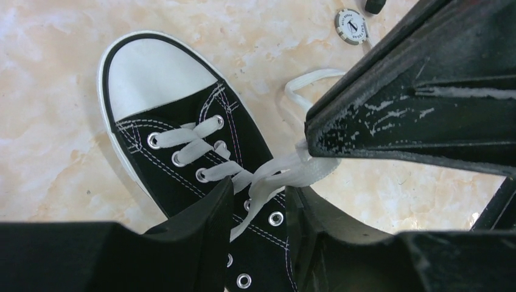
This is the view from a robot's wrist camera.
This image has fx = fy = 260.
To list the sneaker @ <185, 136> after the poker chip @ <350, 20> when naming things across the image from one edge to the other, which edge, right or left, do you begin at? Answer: Right.
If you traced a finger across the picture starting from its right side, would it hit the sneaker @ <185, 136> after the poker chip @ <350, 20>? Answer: Yes.
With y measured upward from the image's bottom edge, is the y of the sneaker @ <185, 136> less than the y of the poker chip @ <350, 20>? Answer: Yes.
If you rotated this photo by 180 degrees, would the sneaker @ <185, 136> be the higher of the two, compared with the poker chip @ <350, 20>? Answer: Yes.
